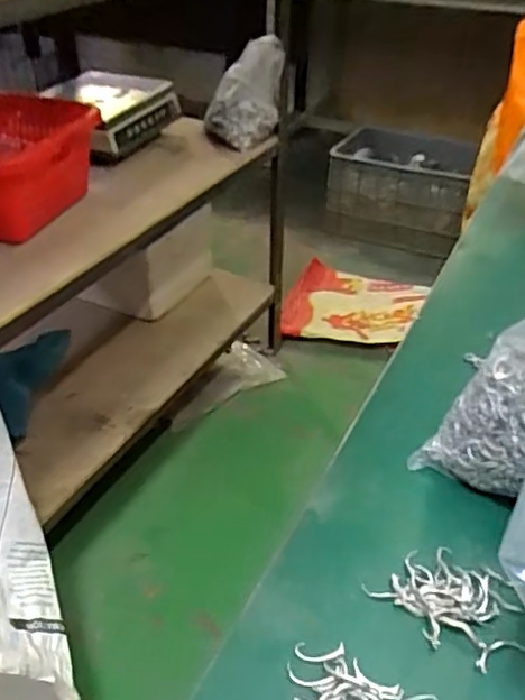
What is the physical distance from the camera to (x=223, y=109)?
149.7cm

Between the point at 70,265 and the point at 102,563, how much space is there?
594mm

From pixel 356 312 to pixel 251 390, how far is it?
16.48 inches

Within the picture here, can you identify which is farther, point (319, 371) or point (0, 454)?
point (319, 371)

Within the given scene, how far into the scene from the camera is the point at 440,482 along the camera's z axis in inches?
20.60

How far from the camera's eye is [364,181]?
2303 mm

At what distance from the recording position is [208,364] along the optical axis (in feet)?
5.08

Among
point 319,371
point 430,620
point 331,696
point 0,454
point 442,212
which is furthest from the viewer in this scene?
point 442,212

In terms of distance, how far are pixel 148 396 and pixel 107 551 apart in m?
0.35

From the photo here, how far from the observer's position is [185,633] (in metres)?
1.20

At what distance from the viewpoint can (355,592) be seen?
42.9cm

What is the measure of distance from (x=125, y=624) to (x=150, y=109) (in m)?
1.09

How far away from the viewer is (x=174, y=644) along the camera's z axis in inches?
46.22

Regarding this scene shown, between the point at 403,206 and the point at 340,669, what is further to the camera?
the point at 403,206

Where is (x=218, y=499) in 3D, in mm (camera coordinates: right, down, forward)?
(-107, 362, 1544)

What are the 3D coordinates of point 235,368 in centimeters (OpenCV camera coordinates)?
(-7.7, 5.9, 183.1)

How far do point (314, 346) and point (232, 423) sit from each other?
351 mm

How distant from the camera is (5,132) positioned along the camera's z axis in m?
1.32

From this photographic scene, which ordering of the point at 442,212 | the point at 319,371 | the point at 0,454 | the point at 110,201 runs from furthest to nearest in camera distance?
the point at 442,212, the point at 319,371, the point at 110,201, the point at 0,454

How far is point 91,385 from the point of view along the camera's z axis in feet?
4.72

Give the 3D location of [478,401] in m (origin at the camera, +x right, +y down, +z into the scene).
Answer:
(0.160, 0.040, 0.498)

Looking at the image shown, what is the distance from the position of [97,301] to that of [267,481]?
647mm

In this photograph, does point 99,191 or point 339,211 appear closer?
point 99,191
